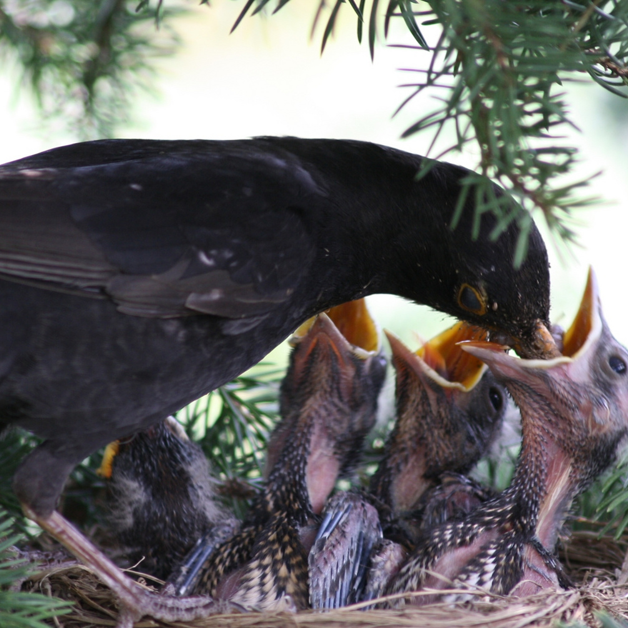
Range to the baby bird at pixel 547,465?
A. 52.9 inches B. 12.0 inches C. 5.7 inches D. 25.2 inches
B
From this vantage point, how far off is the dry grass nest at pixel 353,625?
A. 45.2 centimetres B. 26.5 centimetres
B
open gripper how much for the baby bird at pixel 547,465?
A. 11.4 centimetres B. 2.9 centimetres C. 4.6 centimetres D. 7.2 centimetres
C
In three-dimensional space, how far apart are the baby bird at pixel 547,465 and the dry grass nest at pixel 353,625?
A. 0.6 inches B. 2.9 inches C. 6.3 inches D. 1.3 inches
B
